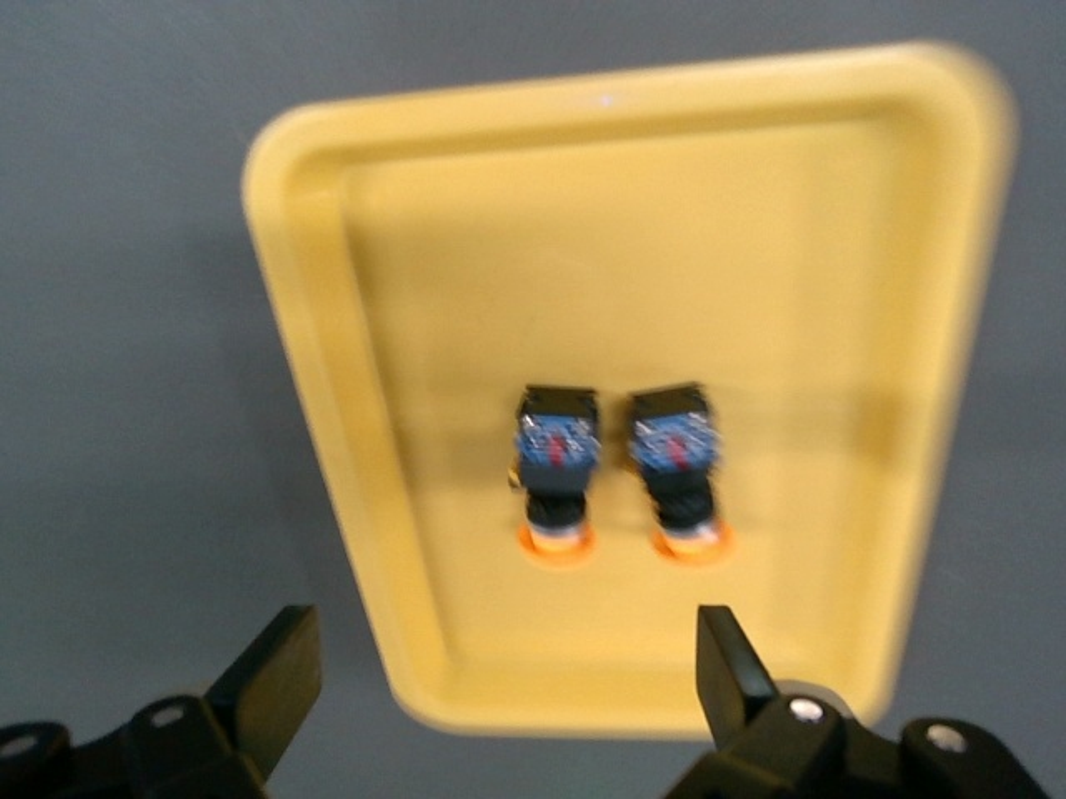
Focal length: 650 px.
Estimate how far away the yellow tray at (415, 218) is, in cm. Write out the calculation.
Physical span ≈ 28.7 cm
Edges: (314, 441), (963, 376)
Span in the image = √((963 - 314)² + (441 - 376)²) = 652 px
Depth = focal length × physical span / span in the image = 650 × 28.7 / 652 = 28.6 cm
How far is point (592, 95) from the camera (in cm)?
22.2
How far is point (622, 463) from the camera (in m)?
0.314
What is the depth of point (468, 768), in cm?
44.2
